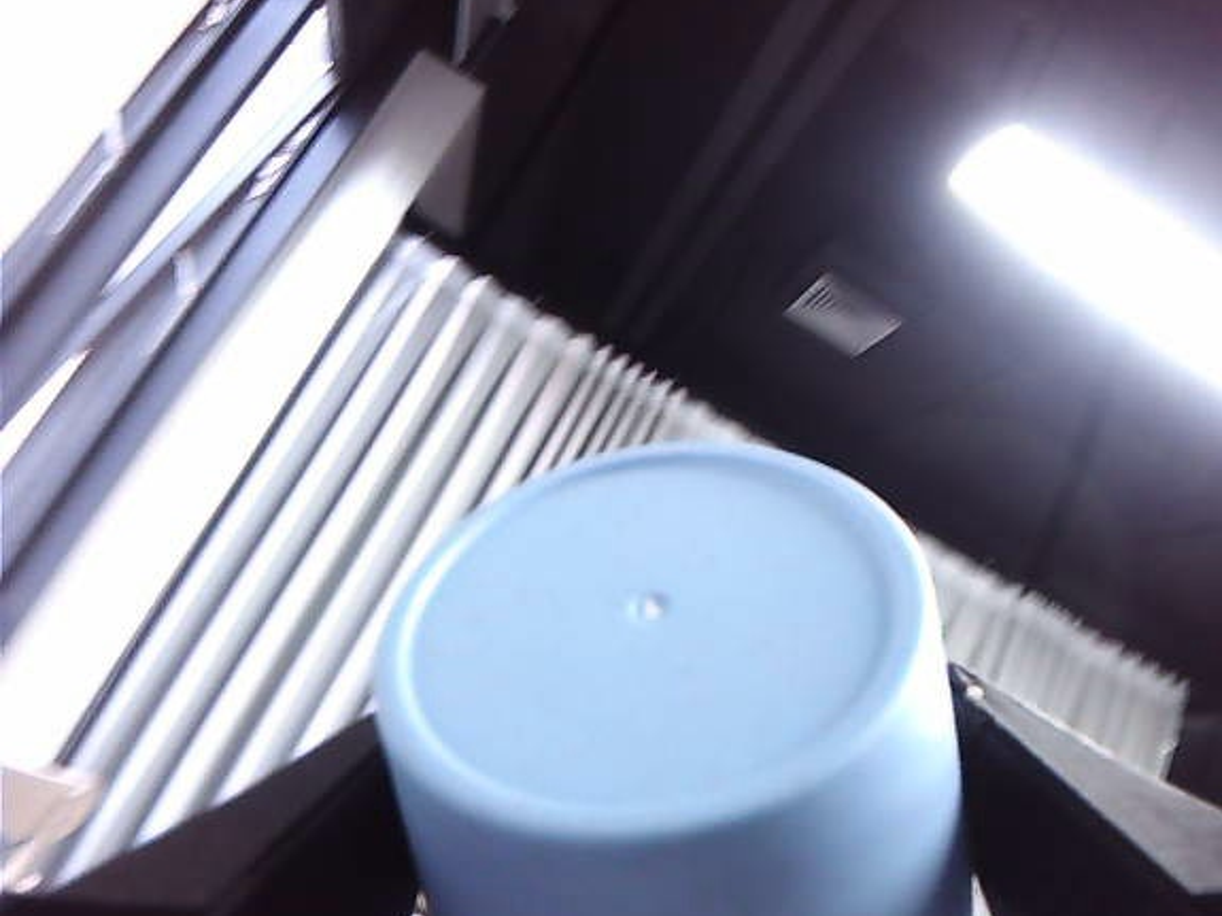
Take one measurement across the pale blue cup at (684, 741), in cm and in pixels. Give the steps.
Actual size: about 5.4 cm
Endpoints: (391, 771), (953, 715)
Apparent size = sqrt((953 - 391)^2 + (771 - 715)^2) = 565 px
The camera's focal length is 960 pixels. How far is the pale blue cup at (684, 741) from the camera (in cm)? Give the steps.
Distance from the camera = focal length * actual size / apparent size = 960 * 5.4 / 565 = 9.2 cm
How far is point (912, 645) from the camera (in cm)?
8.9
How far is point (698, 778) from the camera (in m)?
0.08
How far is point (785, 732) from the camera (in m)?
0.09
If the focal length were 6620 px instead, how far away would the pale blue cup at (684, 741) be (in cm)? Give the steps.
Distance from the camera = focal length * actual size / apparent size = 6620 * 5.4 / 565 = 63.3 cm
